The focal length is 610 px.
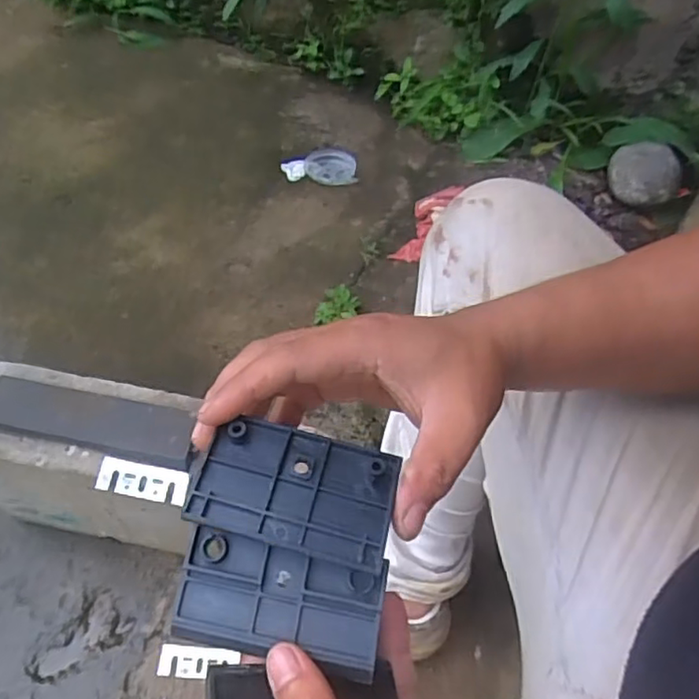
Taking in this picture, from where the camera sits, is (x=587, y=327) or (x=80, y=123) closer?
(x=587, y=327)

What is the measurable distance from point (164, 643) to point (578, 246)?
56.5cm

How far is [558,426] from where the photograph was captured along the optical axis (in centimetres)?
41.9

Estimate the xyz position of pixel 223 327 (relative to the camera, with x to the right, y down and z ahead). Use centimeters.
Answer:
(-18.7, -3.4, 88.7)

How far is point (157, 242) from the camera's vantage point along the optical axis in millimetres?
952

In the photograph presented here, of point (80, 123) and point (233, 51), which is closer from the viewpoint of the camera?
point (80, 123)

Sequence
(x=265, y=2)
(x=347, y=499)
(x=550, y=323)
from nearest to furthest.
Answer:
(x=347, y=499)
(x=550, y=323)
(x=265, y=2)

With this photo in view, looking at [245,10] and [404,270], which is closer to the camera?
[404,270]

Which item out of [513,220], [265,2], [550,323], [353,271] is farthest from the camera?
[265,2]

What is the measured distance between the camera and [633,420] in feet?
1.362

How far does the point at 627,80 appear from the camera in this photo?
3.457 feet

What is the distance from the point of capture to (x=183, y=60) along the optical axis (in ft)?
3.947

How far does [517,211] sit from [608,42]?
0.765m

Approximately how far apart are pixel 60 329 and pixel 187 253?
0.749ft

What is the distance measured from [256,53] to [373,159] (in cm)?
38.9

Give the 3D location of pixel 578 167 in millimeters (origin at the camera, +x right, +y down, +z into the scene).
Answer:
(409, -329, 1108)

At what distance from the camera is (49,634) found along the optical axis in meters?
0.637

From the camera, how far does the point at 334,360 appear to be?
274mm

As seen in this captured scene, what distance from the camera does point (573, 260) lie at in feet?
1.452

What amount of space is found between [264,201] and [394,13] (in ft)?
1.506

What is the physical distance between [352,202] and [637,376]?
73.6cm

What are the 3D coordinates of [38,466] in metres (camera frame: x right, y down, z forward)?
(-0.287, 0.107, 0.546)

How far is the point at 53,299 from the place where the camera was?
2.828 feet
